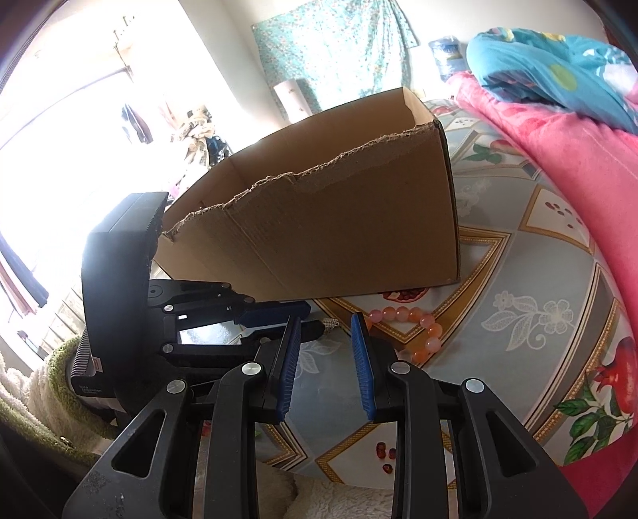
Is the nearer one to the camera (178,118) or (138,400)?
(138,400)

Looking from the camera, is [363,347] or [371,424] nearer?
[363,347]

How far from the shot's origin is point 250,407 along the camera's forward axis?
2.49 inches

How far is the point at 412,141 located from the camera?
100 millimetres

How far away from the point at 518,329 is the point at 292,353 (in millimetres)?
125

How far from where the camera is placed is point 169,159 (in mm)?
1833

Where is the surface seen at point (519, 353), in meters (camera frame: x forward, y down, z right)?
(0.097, 0.050, 0.106)

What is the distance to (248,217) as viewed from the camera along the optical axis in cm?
15.5

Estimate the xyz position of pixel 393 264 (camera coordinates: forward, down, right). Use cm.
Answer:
(16.1, 0.1, 4.6)

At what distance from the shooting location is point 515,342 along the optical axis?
0.336 ft

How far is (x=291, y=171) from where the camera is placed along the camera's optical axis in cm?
36.4

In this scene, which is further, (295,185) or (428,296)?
(428,296)

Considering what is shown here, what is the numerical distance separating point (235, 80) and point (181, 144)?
2.478 feet

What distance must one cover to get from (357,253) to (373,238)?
17mm

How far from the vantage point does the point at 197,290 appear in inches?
6.78

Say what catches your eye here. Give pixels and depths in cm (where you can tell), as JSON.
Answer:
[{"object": "pink quilt", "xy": [578, 160]}, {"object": "patterned tablecloth", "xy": [530, 319], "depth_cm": 10.2}]

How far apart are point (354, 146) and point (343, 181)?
0.23 meters

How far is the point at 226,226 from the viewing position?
16.6 centimetres
